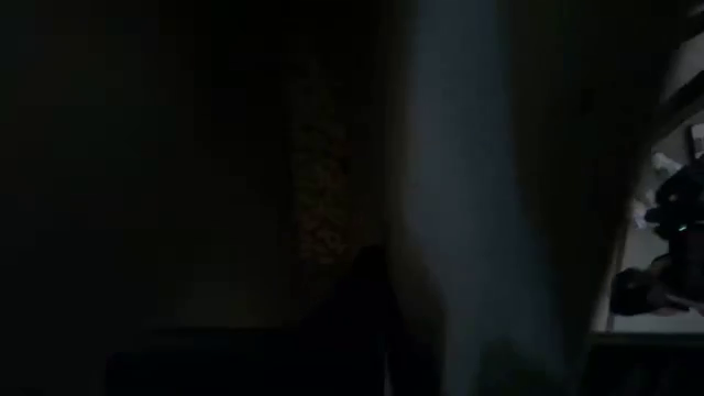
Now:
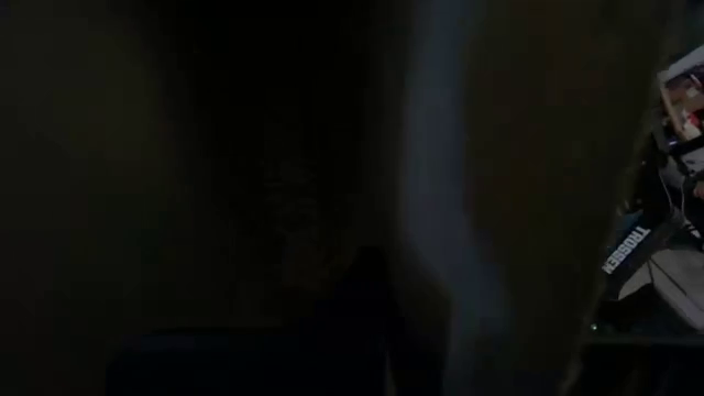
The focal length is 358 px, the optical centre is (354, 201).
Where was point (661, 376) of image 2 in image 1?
on the gripper
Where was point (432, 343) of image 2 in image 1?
on the gripper
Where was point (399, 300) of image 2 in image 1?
on the gripper
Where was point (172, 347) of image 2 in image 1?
on the gripper
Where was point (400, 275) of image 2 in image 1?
on the gripper
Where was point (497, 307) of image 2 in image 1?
on the gripper
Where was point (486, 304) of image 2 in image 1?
on the gripper
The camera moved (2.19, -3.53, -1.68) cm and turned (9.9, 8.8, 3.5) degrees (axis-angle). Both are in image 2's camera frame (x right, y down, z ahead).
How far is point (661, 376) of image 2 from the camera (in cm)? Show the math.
Same point in image 1: it moves with the camera, so can't triangulate
Depth: about 3.7 cm
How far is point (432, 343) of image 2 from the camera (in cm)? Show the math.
Same point in image 1: it moves with the camera, so can't triangulate
Depth: about 6.4 cm
